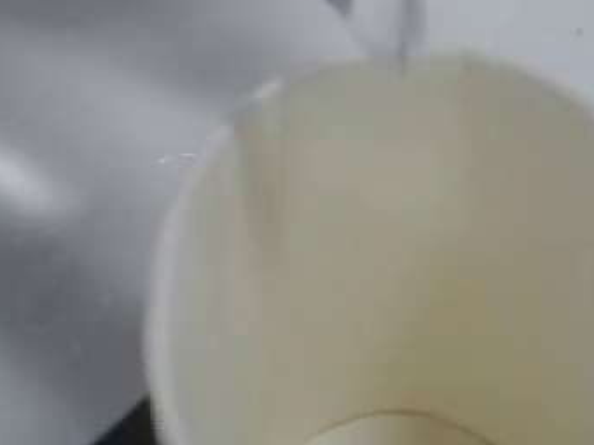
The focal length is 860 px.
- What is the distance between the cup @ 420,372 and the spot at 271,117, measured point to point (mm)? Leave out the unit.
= 64
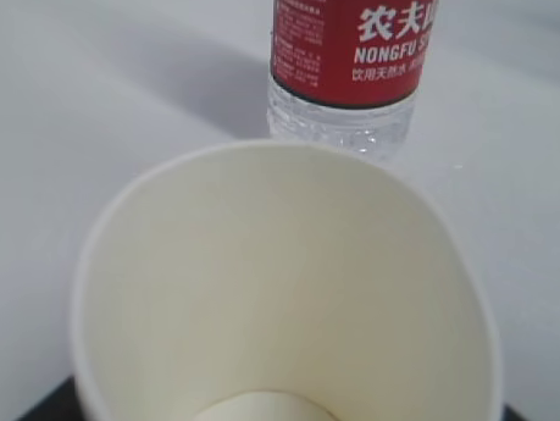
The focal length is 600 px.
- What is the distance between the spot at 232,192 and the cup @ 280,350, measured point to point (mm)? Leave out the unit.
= 52
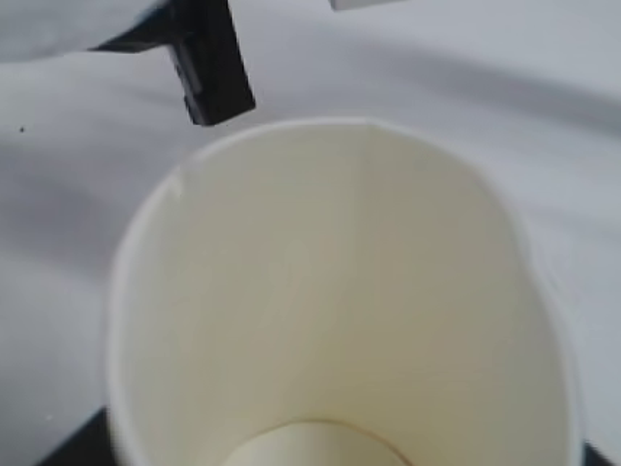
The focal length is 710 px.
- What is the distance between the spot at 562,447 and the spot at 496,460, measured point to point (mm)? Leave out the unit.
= 17
